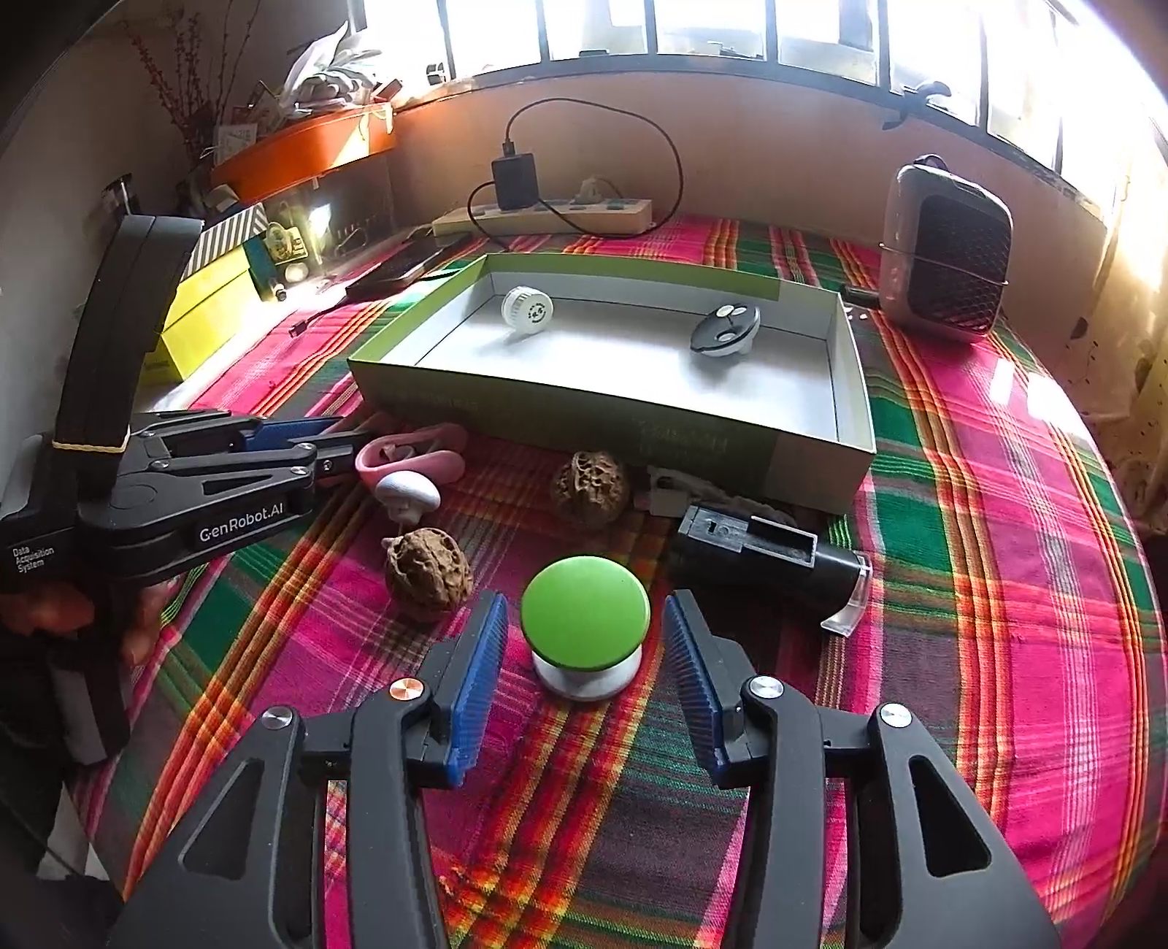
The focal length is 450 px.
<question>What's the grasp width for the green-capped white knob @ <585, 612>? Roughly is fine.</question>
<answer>I'd say 3 centimetres.</answer>
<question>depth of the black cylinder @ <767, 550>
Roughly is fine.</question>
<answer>I'd say 13 centimetres.</answer>
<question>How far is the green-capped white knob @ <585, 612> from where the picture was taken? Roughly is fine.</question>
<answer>Roughly 11 centimetres.</answer>
